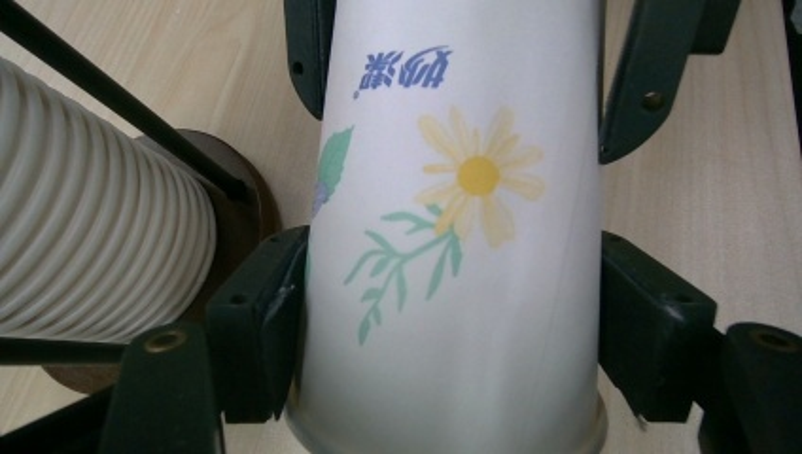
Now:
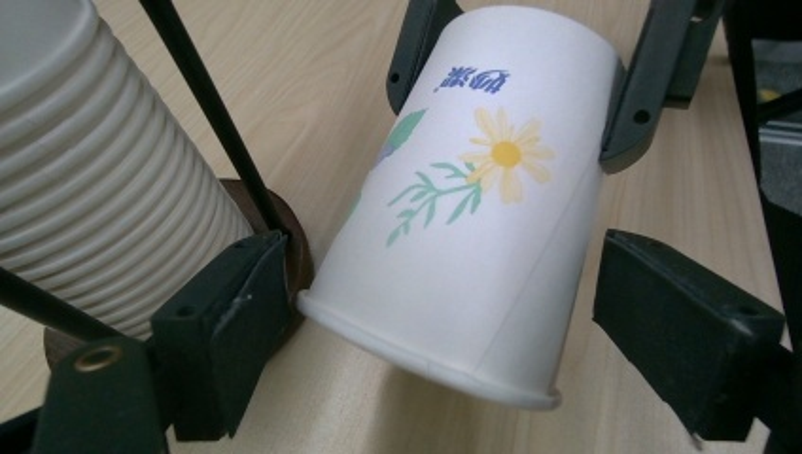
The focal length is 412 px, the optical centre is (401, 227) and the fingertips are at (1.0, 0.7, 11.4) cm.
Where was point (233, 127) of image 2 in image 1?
[142, 104]
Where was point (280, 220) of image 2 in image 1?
[228, 174]
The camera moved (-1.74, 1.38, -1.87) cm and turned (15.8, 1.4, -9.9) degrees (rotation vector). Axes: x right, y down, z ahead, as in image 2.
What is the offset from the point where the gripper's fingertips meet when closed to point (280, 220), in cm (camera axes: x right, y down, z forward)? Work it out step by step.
Match in image 1: (228, 174)
Lens distortion: small
Without the rotation = (228, 174) rotated by (-15.8, -1.4, 9.9) degrees = (219, 258)
Disparity in x = 219 - 280 = -61 px
Pixels from centre = 219 - 401 = -182 px
Depth = (focal length * move right - pixels from centre * move ahead) / disparity = (412 * (-1.74) - (-182) * (-1.87)) / (-61) = (-716.88 - 340.34) / (-61) = -1057.22 / (-61) = 17.3 cm
Right of the camera = (x - centre x) * depth / focal length = (280 - 401) * 17.3 / 412 = -5.1 cm
Down from the camera = (y - centre y) * depth / focal length = (220 - 227) * 17.3 / 412 = -0.3 cm
From the fingertips = (right, down, depth) - fingertips = (-5.1, -0.3, 17.3) - (1.0, 0.7, 11.4) = (-6.1, -1.0, 5.9) cm
Between the fingers? no
